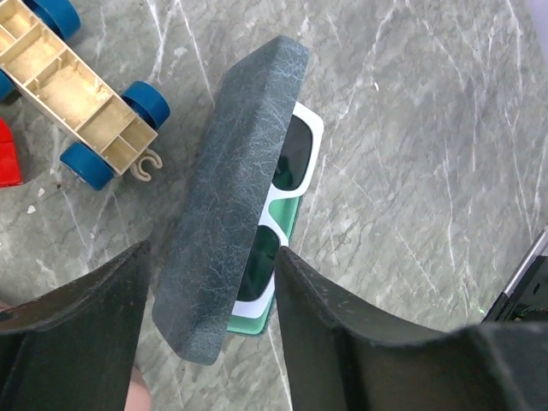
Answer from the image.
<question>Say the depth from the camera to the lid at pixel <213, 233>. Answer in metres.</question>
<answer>around 0.168 m</answer>
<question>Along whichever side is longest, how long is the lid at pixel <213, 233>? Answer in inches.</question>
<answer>around 6.1 in</answer>
